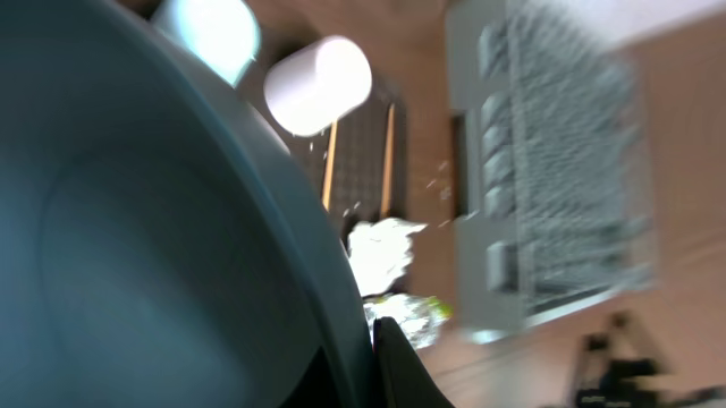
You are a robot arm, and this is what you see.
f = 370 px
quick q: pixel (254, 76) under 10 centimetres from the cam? no
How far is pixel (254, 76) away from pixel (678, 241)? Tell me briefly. The estimated distance from pixel (678, 241) to pixel (254, 76) is 927 millimetres.
